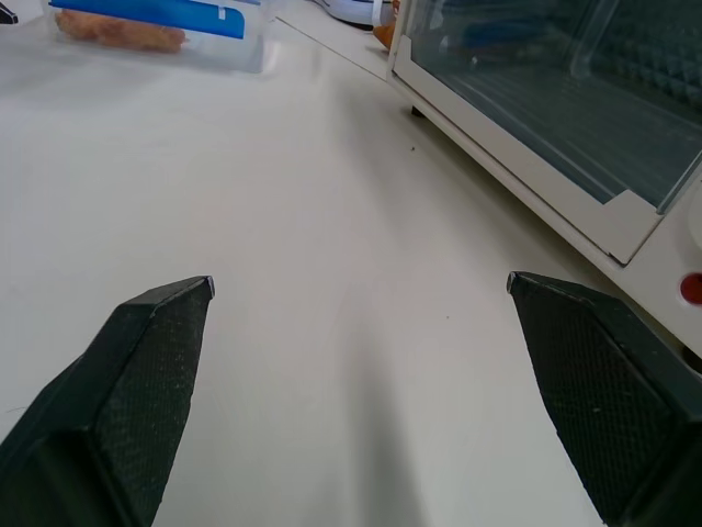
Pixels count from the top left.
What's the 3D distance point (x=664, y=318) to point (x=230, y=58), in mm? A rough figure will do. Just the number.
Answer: 419
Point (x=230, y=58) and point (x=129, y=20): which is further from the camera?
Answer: point (x=230, y=58)
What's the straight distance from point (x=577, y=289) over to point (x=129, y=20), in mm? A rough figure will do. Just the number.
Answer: 398
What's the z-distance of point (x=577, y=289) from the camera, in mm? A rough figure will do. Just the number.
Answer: 82
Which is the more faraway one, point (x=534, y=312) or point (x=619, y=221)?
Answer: point (x=619, y=221)
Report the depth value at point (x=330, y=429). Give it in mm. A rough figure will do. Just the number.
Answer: 149
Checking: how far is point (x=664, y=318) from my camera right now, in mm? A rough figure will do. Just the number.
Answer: 191
